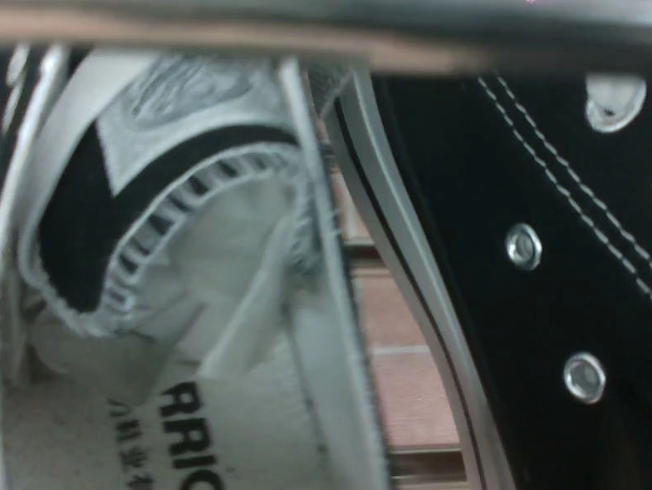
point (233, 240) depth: 4.6 in
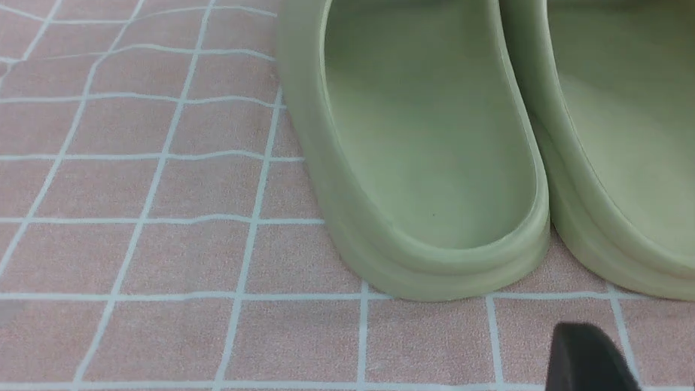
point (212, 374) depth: 9.4 in
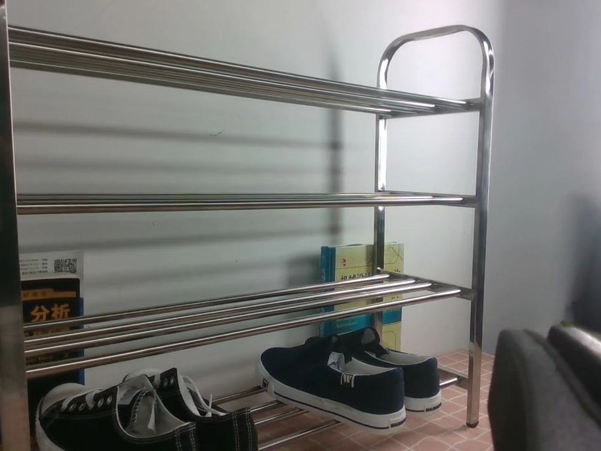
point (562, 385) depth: 3.6 in
